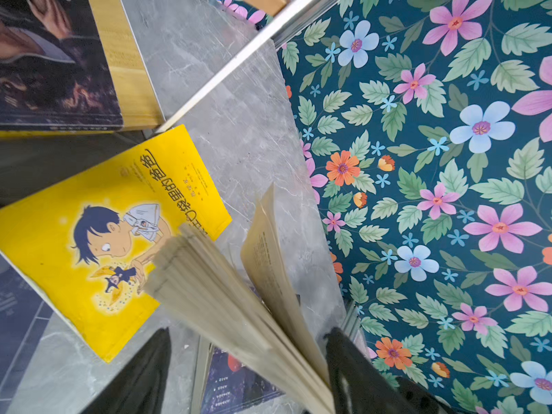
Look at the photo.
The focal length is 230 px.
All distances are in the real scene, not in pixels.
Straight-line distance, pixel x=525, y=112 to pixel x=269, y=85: 472 millimeters.
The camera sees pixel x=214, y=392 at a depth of 265 millimeters.
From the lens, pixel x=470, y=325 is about 581 millimeters away.
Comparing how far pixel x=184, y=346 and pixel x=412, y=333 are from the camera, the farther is pixel x=412, y=333.
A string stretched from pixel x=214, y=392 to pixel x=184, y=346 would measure 63 millimeters.
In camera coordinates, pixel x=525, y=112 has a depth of 465 millimeters.
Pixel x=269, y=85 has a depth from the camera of 536 millimeters.
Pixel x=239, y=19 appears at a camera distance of 506 millimeters.
